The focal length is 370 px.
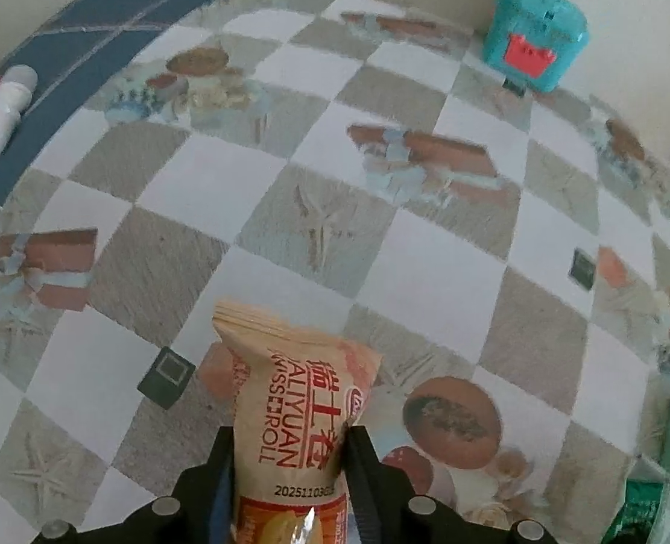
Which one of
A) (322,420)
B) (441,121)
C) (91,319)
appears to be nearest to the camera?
(322,420)

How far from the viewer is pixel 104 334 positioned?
155mm

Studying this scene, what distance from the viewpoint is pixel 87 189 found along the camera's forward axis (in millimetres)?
189

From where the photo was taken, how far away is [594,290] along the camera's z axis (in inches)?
7.57

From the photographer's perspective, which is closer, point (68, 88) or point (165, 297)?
point (165, 297)

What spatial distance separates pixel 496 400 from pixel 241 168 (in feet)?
0.594

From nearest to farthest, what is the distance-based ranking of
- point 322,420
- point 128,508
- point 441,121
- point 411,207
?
point 322,420
point 128,508
point 411,207
point 441,121

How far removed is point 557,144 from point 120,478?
0.358m

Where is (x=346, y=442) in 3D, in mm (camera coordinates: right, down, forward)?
(4, 48, 98)

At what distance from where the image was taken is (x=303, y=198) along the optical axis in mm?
194

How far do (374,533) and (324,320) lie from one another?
10.8 cm

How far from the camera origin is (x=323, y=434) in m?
0.093

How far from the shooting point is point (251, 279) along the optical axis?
0.567 ft

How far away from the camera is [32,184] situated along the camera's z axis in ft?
0.625

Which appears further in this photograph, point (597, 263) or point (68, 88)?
point (68, 88)

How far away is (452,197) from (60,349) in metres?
0.229

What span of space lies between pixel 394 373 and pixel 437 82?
221 mm

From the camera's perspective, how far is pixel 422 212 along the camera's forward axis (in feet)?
0.649

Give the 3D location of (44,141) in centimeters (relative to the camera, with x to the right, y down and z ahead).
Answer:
(-21.2, -11.4, 20.7)

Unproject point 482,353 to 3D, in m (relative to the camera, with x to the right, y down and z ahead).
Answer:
(0.073, 0.037, 0.169)

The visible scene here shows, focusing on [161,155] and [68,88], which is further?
[68,88]

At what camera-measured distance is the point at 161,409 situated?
0.143 m

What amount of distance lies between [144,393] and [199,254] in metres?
0.073
